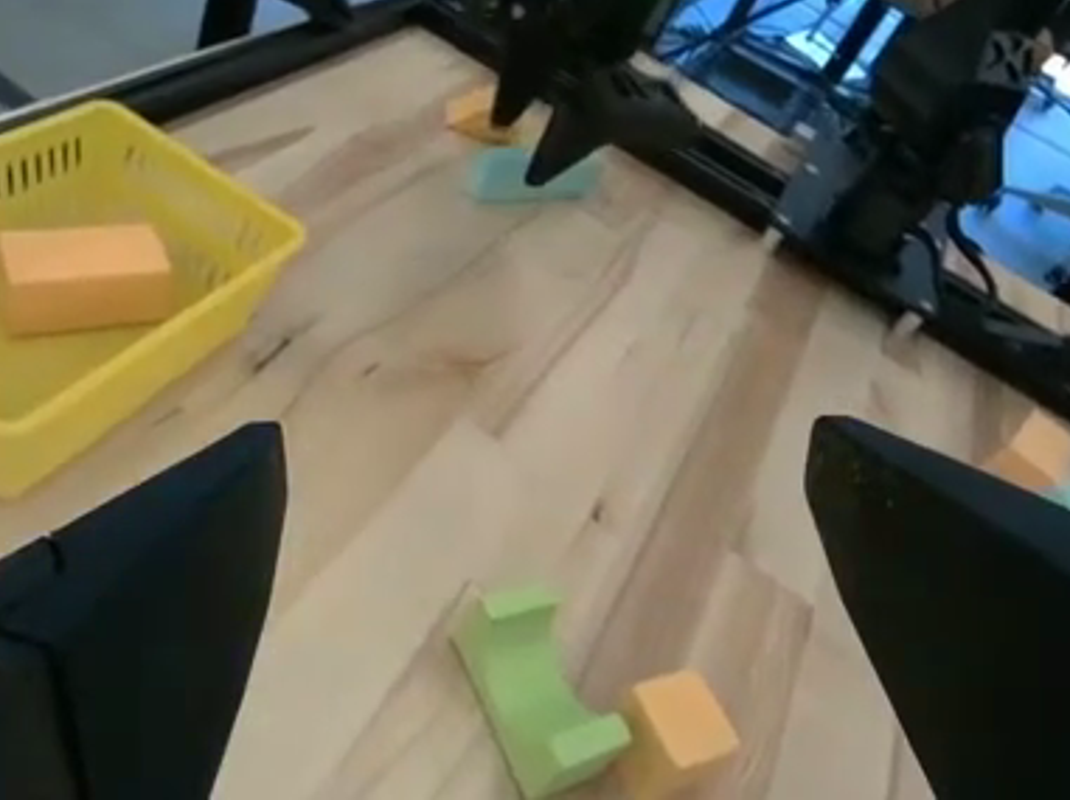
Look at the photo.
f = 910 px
Q: Suppose a robot drags the orange block located at (82,276) a little to the left. Relative to the image, is that away from the centre or toward the centre?
a: away from the centre
b: toward the centre
A: a
Q: If this photo were turned upside down, would the green block located at (557,739) show up to the right or left of the orange block located at (82,276)?
a: right
b: left
A: b
Q: Rejecting the object shown lower in the frame, which of the orange block located at (82,276) or the green block located at (557,739) would be chosen?
a: the green block
b: the orange block
A: b
Q: Sorting the orange block located at (82,276) and the green block located at (557,739) by pixel row counted from the top, largest first, which ends up first in the list: the green block located at (557,739) or the orange block located at (82,276)?
a: the green block
b: the orange block
A: a
